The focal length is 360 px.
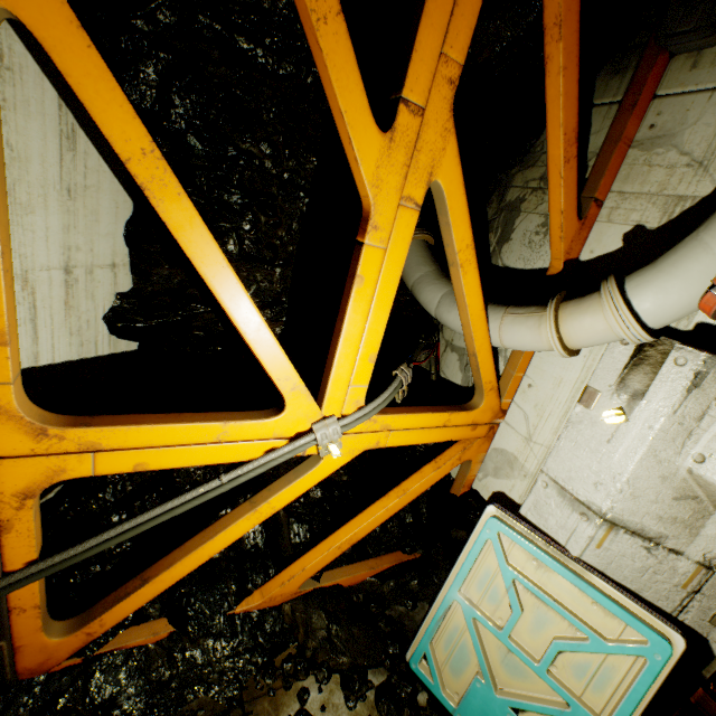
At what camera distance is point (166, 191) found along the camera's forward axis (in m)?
1.97

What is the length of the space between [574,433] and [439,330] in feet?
8.55

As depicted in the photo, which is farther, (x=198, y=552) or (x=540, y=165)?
(x=540, y=165)

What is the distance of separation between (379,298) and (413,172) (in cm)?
93

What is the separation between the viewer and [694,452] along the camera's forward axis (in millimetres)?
2717

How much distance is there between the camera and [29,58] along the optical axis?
236 centimetres

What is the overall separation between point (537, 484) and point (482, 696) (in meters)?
1.98

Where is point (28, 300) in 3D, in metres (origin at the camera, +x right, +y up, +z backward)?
(-2.61, 0.46, -2.84)

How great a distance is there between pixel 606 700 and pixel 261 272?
4.98 meters

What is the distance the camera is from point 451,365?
5.31m

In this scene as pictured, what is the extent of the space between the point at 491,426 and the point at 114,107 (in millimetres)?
4440

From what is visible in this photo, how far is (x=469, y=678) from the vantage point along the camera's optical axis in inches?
136

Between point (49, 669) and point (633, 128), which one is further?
point (633, 128)

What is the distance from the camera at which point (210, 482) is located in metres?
2.83

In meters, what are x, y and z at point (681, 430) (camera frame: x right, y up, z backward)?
(2.48, -0.55, -2.75)

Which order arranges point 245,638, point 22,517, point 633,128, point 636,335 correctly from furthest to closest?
point 245,638 → point 633,128 → point 636,335 → point 22,517

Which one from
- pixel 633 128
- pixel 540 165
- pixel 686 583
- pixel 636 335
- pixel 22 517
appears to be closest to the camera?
pixel 22 517

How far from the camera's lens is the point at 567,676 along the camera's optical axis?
3029 mm

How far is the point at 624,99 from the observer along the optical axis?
131 inches

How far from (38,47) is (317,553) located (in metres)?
4.90

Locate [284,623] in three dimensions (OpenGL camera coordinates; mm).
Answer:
(-814, -2950, -3975)

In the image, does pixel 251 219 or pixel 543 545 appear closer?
pixel 543 545

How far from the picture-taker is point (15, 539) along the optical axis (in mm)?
2404
